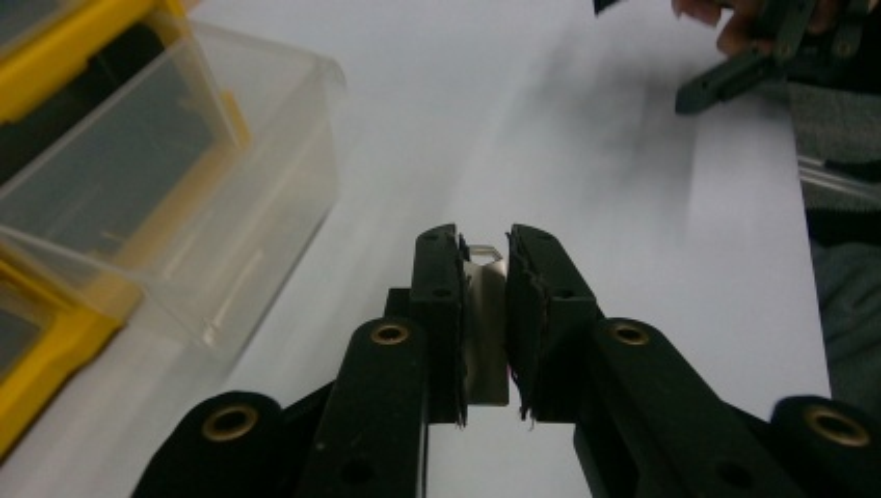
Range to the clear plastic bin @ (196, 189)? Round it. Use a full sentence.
The camera sees the clear plastic bin @ (196, 189) at a depth of 24 cm.
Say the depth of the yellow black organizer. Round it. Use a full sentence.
Seen from the camera, the yellow black organizer lies at a depth of 17 cm.
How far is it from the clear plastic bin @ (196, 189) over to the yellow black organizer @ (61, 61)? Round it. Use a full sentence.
In the real scene, the clear plastic bin @ (196, 189) and the yellow black organizer @ (61, 61) are separated by 8 cm, point to point.
